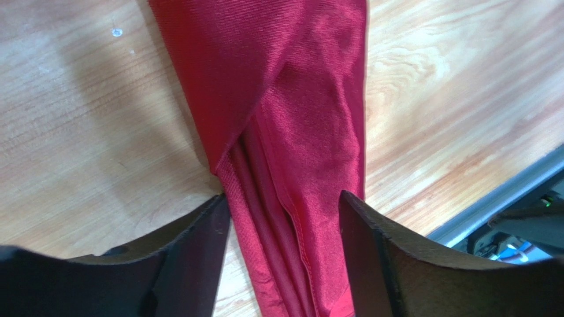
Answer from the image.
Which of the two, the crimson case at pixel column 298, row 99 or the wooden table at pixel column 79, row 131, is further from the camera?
The crimson case.

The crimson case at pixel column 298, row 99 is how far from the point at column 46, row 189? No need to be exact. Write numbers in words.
Four inches.

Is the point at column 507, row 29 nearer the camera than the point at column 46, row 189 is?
No.

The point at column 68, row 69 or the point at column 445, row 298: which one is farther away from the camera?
The point at column 68, row 69.

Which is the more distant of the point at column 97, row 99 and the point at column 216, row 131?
The point at column 216, row 131.

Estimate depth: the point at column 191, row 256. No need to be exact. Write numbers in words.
Three inches.

